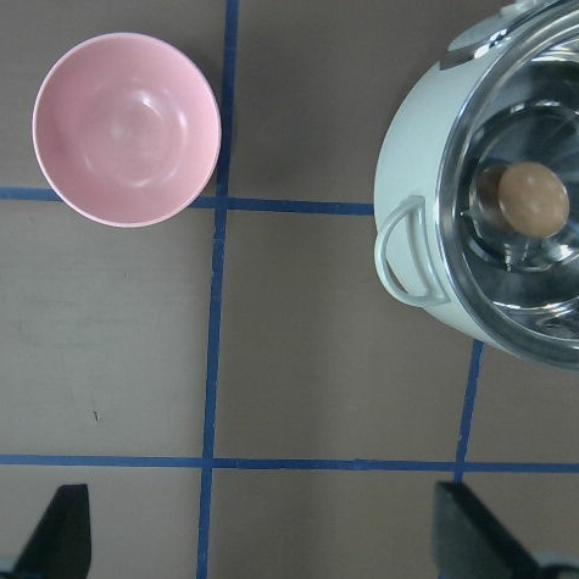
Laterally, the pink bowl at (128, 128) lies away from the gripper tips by 8.0 cm to the left.
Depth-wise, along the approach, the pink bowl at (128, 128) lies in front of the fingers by 30.3 cm.
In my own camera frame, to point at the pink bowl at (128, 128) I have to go up.
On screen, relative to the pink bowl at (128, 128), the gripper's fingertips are lower.
